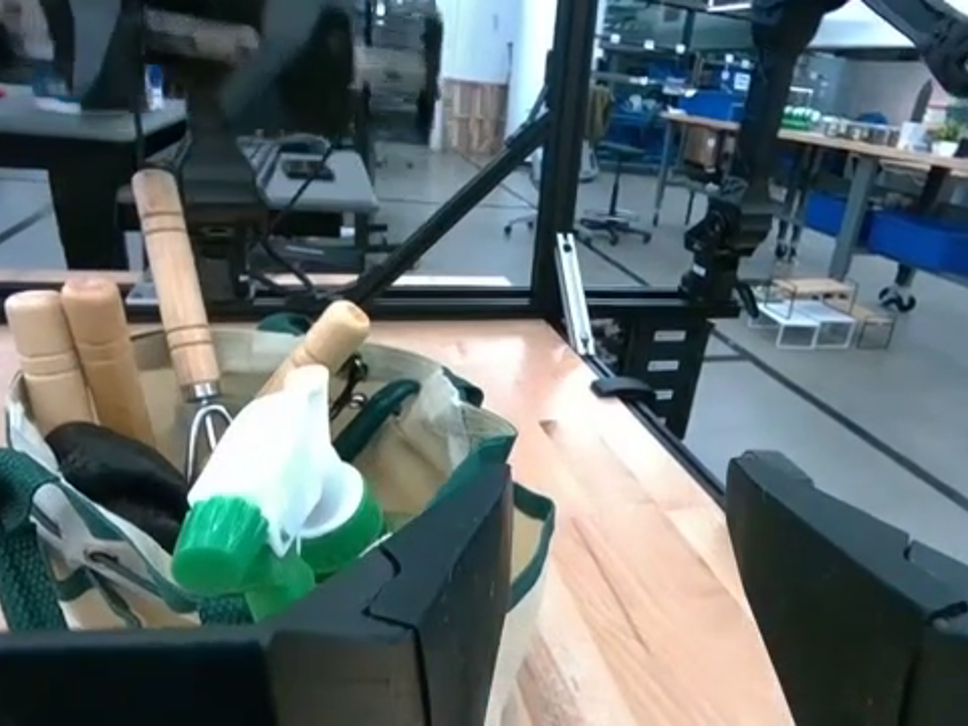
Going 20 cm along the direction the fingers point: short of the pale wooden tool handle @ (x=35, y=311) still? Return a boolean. False
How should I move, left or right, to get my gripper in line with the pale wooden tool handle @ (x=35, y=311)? Left.
